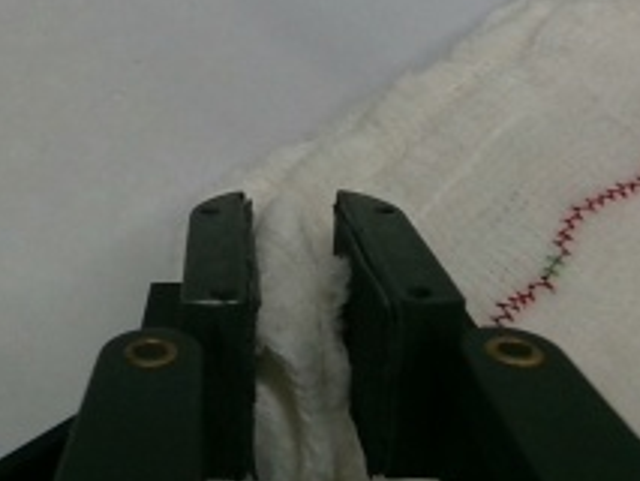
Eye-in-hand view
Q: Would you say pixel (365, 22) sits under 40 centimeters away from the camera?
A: Yes.
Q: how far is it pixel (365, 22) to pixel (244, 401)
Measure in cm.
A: 10.4 centimeters.
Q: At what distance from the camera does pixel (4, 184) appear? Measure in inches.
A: 4.5 inches.
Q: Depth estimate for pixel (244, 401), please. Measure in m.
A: 0.074 meters.
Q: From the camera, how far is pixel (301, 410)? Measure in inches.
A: 3.2 inches.
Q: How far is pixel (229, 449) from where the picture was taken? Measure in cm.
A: 7.3 centimeters.
